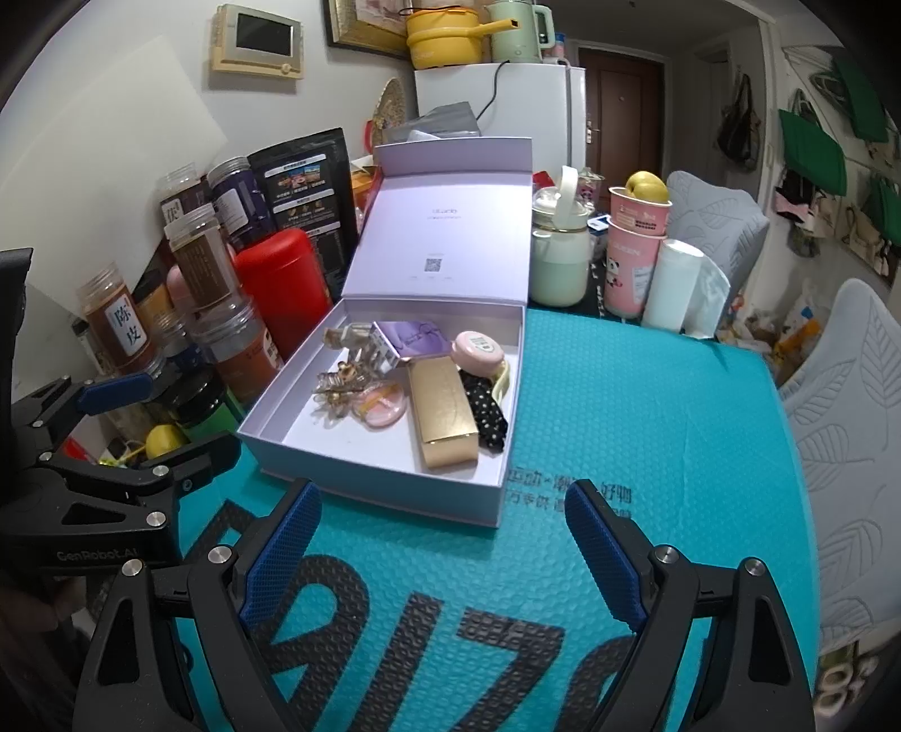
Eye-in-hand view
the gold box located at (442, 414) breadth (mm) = 46
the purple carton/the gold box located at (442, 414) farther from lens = purple carton
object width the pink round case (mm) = 52
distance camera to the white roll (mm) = 359
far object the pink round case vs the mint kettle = mint kettle
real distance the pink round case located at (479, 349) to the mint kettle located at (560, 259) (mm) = 194
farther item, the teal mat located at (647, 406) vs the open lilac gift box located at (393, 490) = teal mat
